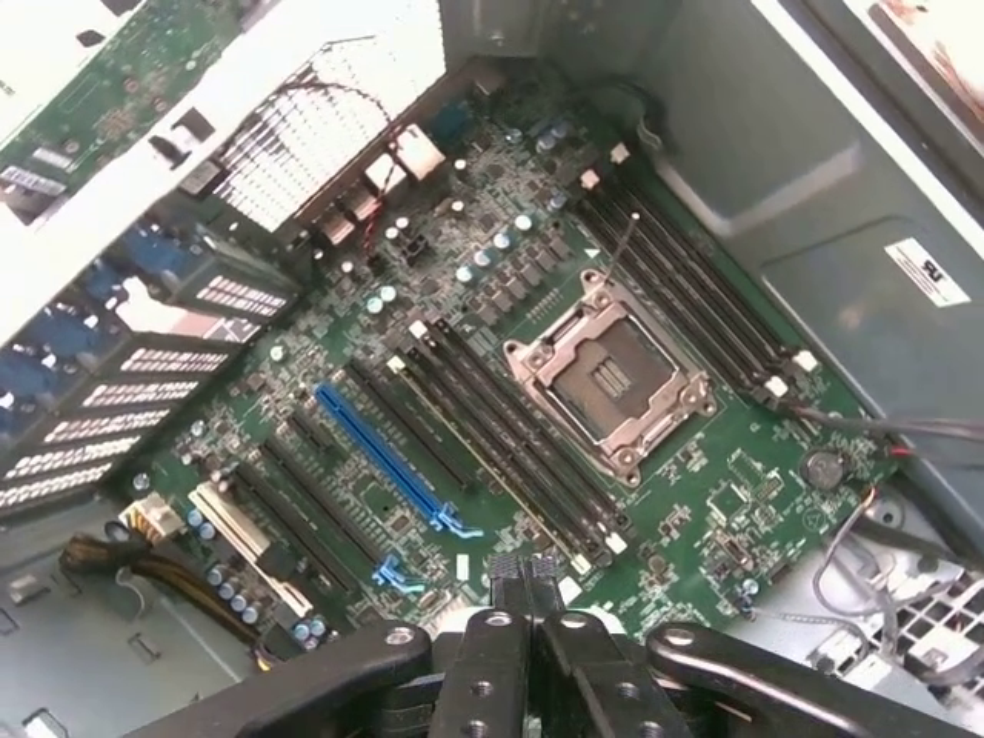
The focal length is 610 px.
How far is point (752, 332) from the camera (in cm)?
32.0
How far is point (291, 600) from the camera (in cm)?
30.7
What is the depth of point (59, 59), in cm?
32.6
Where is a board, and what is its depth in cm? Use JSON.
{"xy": [723, 480], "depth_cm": 32.5}
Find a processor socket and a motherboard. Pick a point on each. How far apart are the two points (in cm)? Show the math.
Processor socket: pixel (606, 369), depth ≈ 32.2 cm
Motherboard: pixel (528, 365), depth ≈ 31.7 cm
Difference in the image plane ≈ 4.2 cm
Depth difference = 32.2 - 31.7 = 0.5 cm
Straight-line distance = sqrt(difference in the image plane^2 + depth difference^2) = sqrt(4.2^2 + 0.5^2) = 4.2 cm
